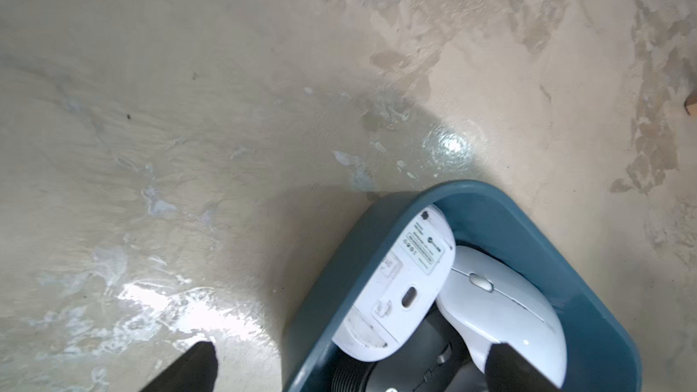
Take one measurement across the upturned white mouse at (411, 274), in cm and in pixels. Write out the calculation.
True span ~ 9.0 cm
Opposite edges: (356, 359), (446, 221)
Span in the image = sqrt((446 - 356)**2 + (359 - 221)**2) = 165 px
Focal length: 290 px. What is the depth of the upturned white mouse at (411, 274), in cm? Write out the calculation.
Depth = focal length * true span / span in the image = 290 * 9.0 / 165 = 15.8 cm
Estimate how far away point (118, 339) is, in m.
0.143
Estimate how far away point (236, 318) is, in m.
0.163
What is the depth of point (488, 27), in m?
0.208
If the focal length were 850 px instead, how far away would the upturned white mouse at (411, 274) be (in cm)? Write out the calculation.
Depth = focal length * true span / span in the image = 850 * 9.0 / 165 = 46.4 cm
